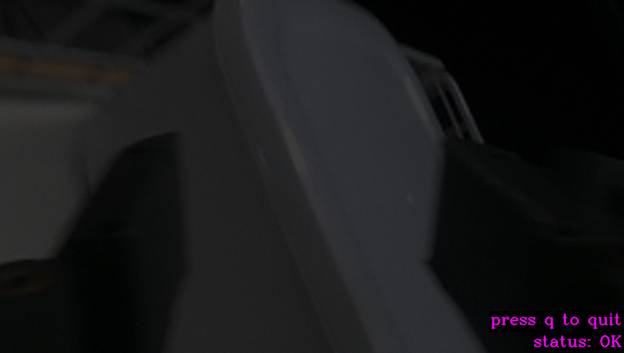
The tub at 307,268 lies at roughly 5.0 inches from the camera.
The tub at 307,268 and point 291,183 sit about 0.7 inches from each other.
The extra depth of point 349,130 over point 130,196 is 2.6 inches.
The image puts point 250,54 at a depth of 5.2 inches.
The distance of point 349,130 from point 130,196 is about 3.0 inches.
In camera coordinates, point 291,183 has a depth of 5.1 inches.
